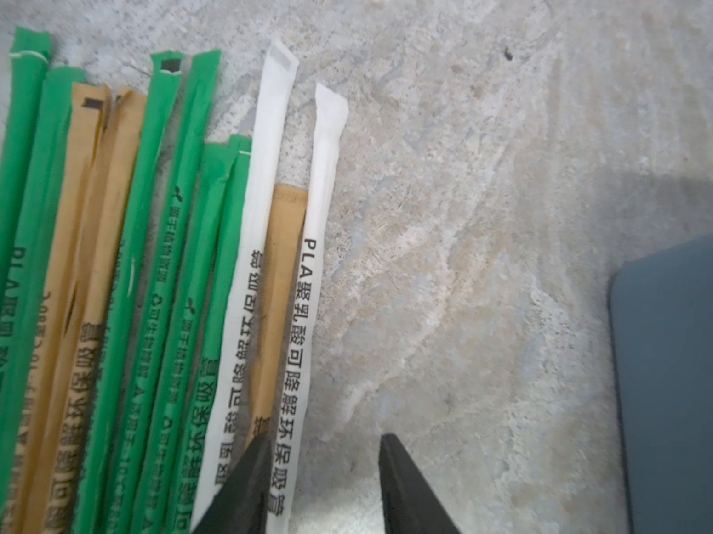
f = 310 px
The range from the camera to the white printed straw located at 306,324 is 11.5 cm.
The spot at pixel 469,411 appears at a camera distance of 12.6 cm.
The camera's distance to the spot at pixel 227,447 comes out to 9.8 cm.
From the lens, the spot at pixel 213,263 is about 11.1 cm away.
The spot at pixel 61,152 lies at roughly 10.2 cm from the camera.
From the lens, the spot at pixel 213,272 is about 10.9 cm away.
Judging by eye, the spot at pixel 279,280 is 11.2 cm from the camera.
